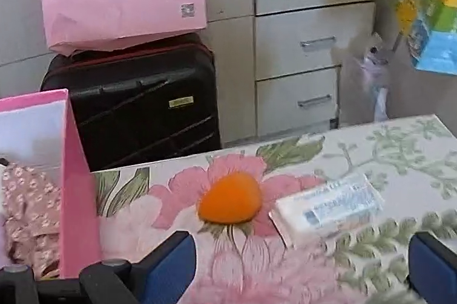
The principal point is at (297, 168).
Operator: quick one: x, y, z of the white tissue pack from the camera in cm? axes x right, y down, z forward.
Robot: [2.6, 6.2, 36.0]
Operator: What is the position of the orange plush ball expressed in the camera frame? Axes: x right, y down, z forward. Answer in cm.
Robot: [-5.3, 5.3, 35.7]
